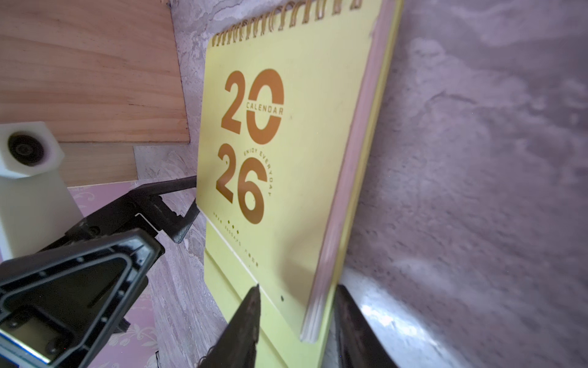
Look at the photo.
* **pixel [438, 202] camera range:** 78 millimeters.
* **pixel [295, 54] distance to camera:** 95 millimeters.
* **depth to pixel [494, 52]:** 63 millimeters.
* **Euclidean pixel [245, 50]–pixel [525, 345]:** 171 millimeters.
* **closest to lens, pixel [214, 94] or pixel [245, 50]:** Pixel [245, 50].
